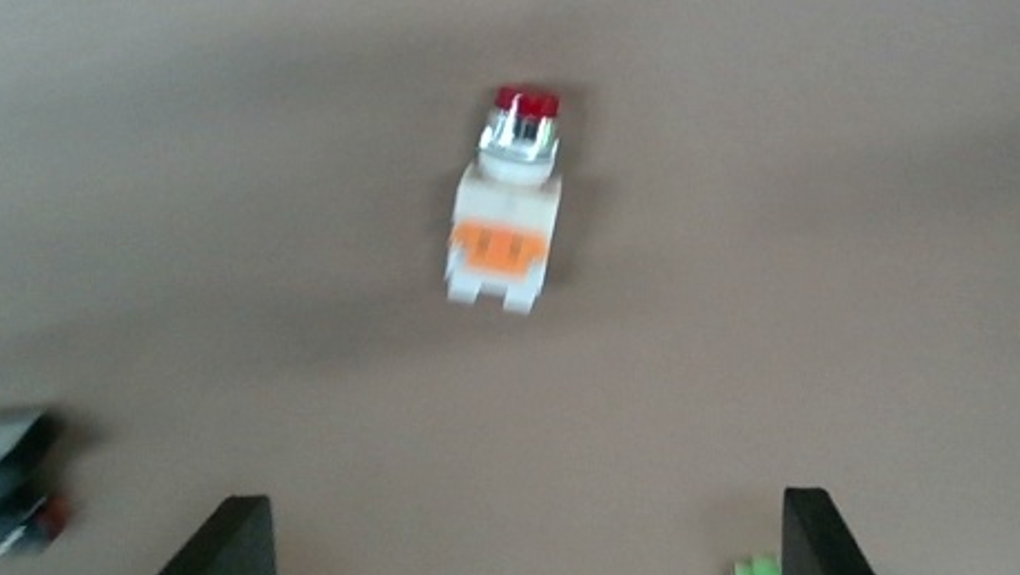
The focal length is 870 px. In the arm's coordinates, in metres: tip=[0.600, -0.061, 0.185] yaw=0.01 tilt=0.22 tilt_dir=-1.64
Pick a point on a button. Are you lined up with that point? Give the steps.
Button: pixel (504, 237)
Going straight down, the gripper lands at: (569, 201)
Error right in the picture ≈ -0.023 m
Error up in the picture ≈ -0.005 m
Picture right, in the arm's axes = (cos(yaw), sin(yaw)) = (cos(0.01), sin(0.01)) = (1.000, 0.010)
Picture up, in the arm's axes = (-sin(yaw), cos(yaw)) = (-0.010, 1.000)
Move = error right × picture right + error up × picture up = -0.023 × (1.000, 0.010) + (-0.005) × (-0.010, 1.000) = (-0.023, -0.005) m
Target = tip + move = (0.600, -0.061) + (-0.023, -0.005) = (0.577, -0.066) m
Length of the move = √((-0.023)² + (-0.005)²) = 0.024 m
Lined up (within 0.02 m)? 0.024 ≥ 0.02, so no
